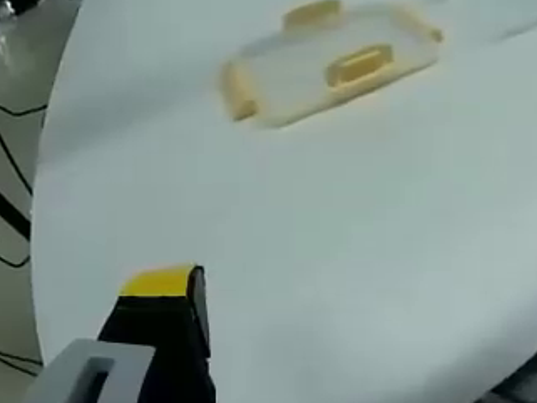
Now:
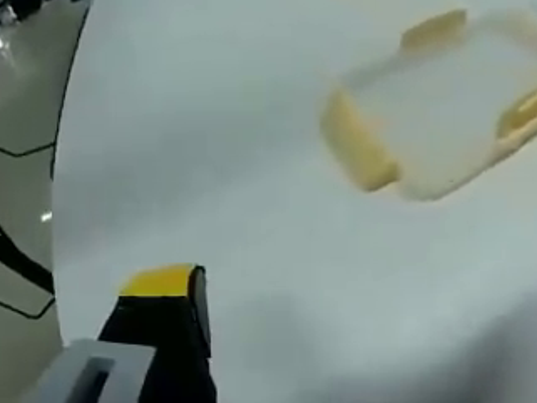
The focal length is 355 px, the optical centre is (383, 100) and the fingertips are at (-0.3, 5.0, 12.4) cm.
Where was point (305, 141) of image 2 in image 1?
[206, 90]
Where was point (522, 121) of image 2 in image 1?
[354, 75]
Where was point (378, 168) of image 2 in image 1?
[241, 104]
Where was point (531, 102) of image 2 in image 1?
[357, 60]
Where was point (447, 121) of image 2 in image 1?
[304, 78]
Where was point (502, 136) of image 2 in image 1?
[333, 85]
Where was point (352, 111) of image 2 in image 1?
[238, 70]
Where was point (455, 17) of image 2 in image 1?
[331, 5]
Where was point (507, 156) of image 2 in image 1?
[345, 102]
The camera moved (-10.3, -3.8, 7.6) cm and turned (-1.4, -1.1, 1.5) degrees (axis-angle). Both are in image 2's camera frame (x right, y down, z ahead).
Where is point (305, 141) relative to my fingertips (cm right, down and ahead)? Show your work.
In image 1: (206, 90)
Lens distortion: too large to triangulate
Depth: about 21.7 cm
Right of the camera: about -4.9 cm
Down from the camera: about 2.6 cm
Offset = (right, down, depth) - fingertips = (-4.9, 2.6, 21.7) - (-0.3, 5.0, 12.4) = (-4.6, -2.4, 9.3) cm
Would closing now pinch that exact spot? no
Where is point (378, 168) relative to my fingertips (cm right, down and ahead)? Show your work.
In image 1: (241, 104)
Lens distortion: too large to triangulate
Depth: about 19.4 cm
Right of the camera = (x - centre x) * depth / focal length = (378 - 383) * 19.4 / 355 = -0.3 cm
Down from the camera = (y - centre y) * depth / focal length = (168 - 100) * 19.4 / 355 = 3.7 cm
Offset = (right, down, depth) - fingertips = (-0.3, 3.7, 19.4) - (-0.3, 5.0, 12.4) = (0.0, -1.3, 7.0) cm
Would closing now pinch that exact spot? no
